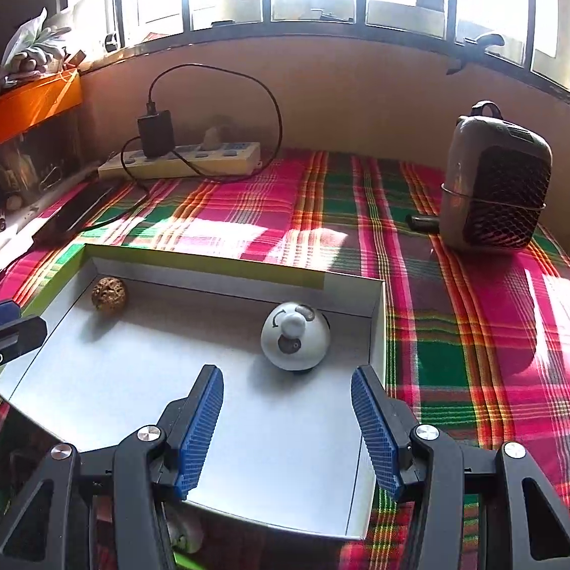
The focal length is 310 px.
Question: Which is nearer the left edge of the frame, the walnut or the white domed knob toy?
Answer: The walnut.

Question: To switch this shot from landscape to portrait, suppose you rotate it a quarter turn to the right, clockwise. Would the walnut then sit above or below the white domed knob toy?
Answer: Above.

